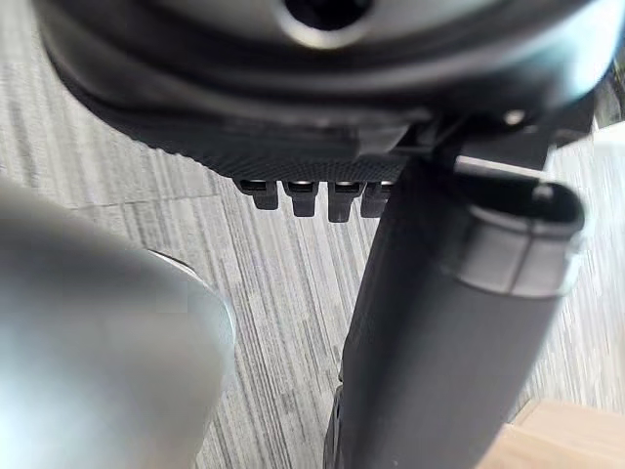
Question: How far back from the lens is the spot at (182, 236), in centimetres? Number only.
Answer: 56.2

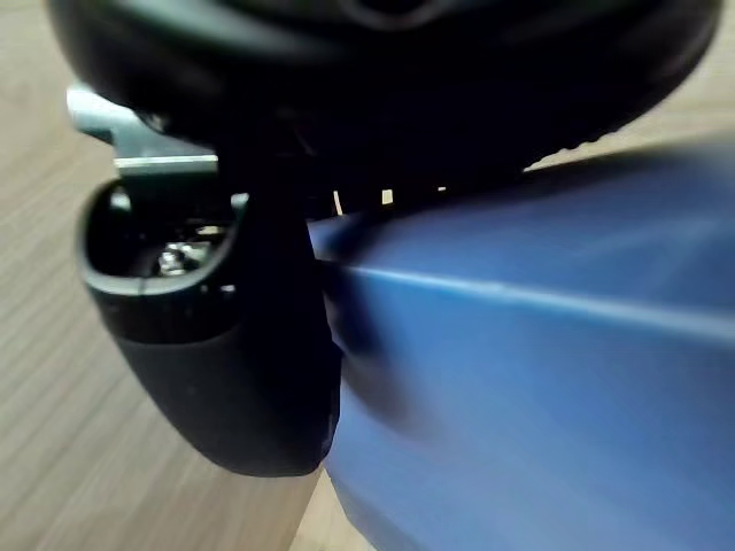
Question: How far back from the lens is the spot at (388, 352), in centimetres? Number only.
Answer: 7.5

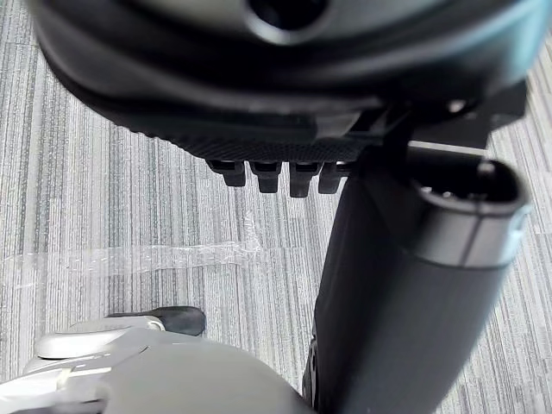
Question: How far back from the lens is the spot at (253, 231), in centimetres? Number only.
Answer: 59.7

